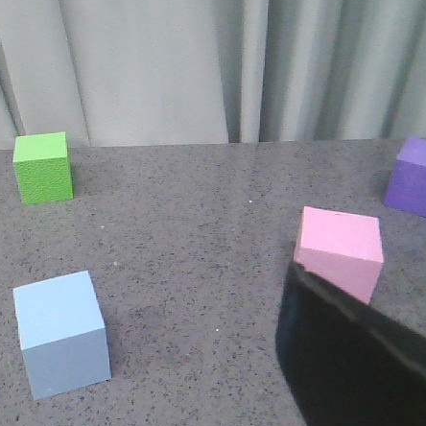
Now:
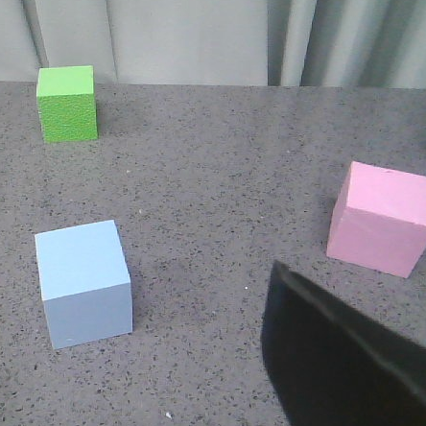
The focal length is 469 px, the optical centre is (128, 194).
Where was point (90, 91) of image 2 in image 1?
[64, 155]
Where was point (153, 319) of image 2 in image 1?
[131, 365]
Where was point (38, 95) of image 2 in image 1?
[15, 161]
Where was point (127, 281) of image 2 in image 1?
[101, 327]
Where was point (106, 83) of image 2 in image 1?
[80, 147]
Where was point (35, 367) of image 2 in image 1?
[17, 418]
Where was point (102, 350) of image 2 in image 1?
[81, 398]
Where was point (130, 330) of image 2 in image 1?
[109, 377]
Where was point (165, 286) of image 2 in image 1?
[141, 332]
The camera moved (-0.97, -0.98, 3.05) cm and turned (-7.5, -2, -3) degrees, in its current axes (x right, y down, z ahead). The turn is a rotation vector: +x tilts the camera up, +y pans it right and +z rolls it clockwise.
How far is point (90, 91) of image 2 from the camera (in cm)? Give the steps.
In image 1: (64, 155)
Lens distortion: small
Corrected for the turn = (64, 155) rotated by (7.5, 2, 3) degrees = (83, 90)
Disparity in x = 83 − 90 = -7 px, too small to triangulate
Depth by eye ≈ 49.7 cm
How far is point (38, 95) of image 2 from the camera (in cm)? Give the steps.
In image 1: (15, 161)
Lens distortion: small
Corrected for the turn = (15, 161) rotated by (7.5, 2, 3) degrees = (34, 93)
Disparity in x = 34 − 38 = -4 px, too small to triangulate
Depth by eye ≈ 49.3 cm
